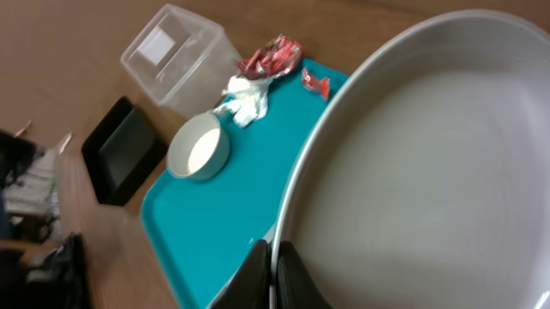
Say the depth of pixel (219, 223). No need to be exact. Tell me briefly.
Roughly 0.44 metres from the viewpoint.
Say the depth of pixel (301, 145). No need to be exact. Tell me briefly.
Roughly 0.42 metres from the viewpoint.
Say the depth of pixel (141, 158). No need to be exact. Tell me briefly.
Roughly 0.56 metres from the viewpoint.
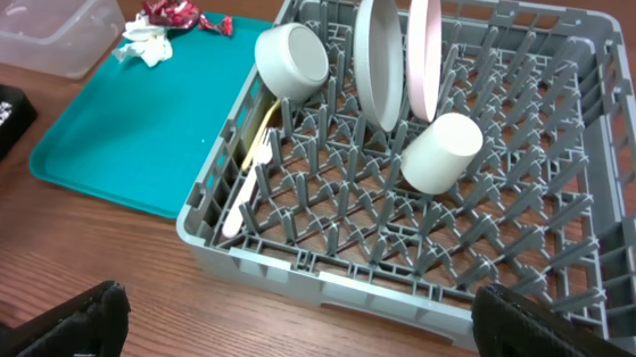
Say the depth of pixel (322, 338). No need to be exact. Tell me briefly.
Roughly 0.43 metres from the viewpoint.
Say the depth of pixel (585, 221). No need to be exact. Tell me briefly.
Roughly 0.48 metres from the viewpoint.
Say the depth of pixel (526, 353). No need to be exact. Tell me briefly.
Roughly 0.08 metres from the viewpoint.
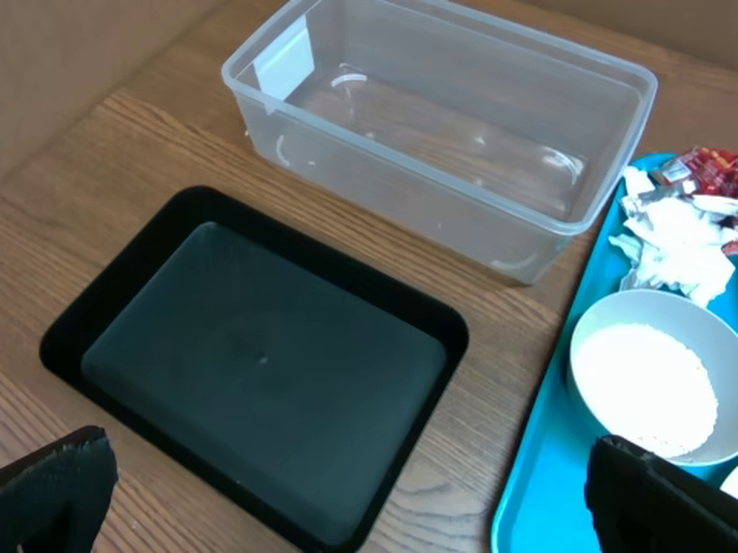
Say the depth of pixel (555, 340). No need to be exact. Tell me briefly.
Roughly 0.39 metres from the viewpoint.
Say the depth of pixel (100, 195). No need to be exact. Tell me briefly.
Roughly 0.47 metres from the viewpoint.
Say the depth of pixel (71, 278). No need to be exact. Tell me briefly.
Roughly 0.42 metres from the viewpoint.
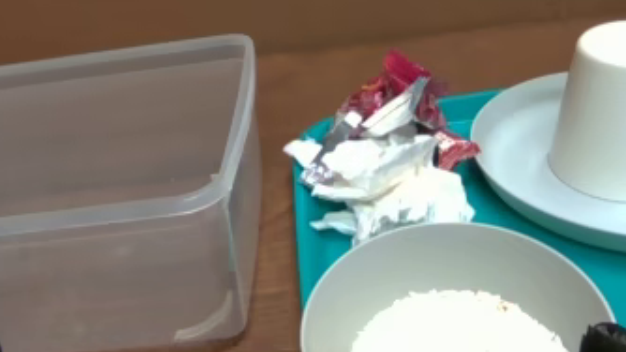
Say the depth of pixel (253, 332). No need to be exact. Tell me briefly.
Roughly 0.32 metres from the viewpoint.
Say the depth of pixel (462, 306). No need to be exact. Tell me briefly.
Roughly 0.29 metres from the viewpoint.
Say the depth of pixel (450, 322). No need to be exact. Tell me briefly.
Roughly 0.29 metres from the viewpoint.
